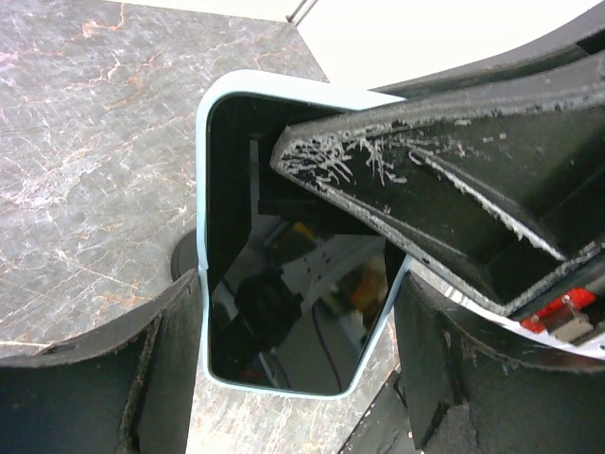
**Question:** Could you estimate how far point 375,214 is from the camera? In mm, please. A rough figure will do.
**Answer:** about 105 mm

**Question:** Point 552,149 — depth? In mm, please. A rough figure will do.
**Answer:** about 87 mm

**Question:** Ranking point 337,424 and point 260,281 by distance from the camera, which comes out farther?
**Answer:** point 337,424

